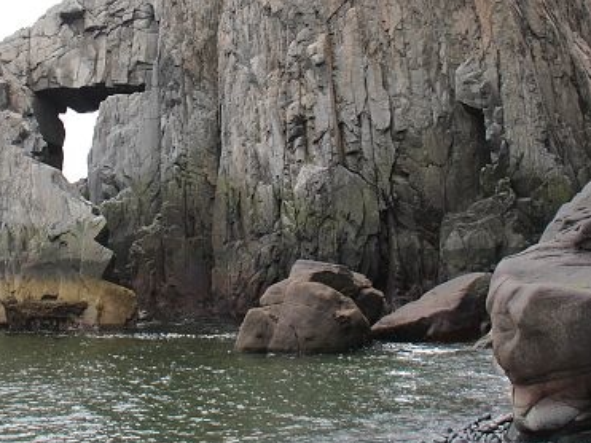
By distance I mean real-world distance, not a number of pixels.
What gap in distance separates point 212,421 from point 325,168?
20684mm

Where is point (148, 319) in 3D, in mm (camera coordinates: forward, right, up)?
(41666, -6050, -4028)

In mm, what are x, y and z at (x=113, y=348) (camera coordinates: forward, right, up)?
(32291, -5811, -4042)

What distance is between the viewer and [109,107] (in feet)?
152

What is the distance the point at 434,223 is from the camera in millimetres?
39490

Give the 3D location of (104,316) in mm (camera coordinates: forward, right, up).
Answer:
(38474, -7309, -3624)

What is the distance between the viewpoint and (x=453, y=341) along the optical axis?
32.6m

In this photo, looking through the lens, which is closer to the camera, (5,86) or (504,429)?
(504,429)

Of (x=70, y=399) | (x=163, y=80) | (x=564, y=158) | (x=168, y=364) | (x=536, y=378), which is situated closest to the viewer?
(x=536, y=378)

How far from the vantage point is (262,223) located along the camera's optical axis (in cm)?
4079

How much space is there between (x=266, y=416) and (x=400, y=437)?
3.31m

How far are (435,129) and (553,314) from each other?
81.8 feet

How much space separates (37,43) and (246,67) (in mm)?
12674

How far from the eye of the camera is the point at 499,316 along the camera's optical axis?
52.7 feet

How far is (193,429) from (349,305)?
493 inches

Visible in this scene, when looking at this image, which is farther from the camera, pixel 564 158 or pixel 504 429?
pixel 564 158

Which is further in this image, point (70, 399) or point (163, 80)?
point (163, 80)

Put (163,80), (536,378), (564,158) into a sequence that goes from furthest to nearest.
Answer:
(163,80)
(564,158)
(536,378)

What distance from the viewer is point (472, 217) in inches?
1507

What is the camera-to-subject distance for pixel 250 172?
137ft

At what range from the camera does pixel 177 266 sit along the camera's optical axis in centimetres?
4343

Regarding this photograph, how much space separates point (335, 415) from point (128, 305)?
19838mm

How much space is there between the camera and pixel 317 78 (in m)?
40.7
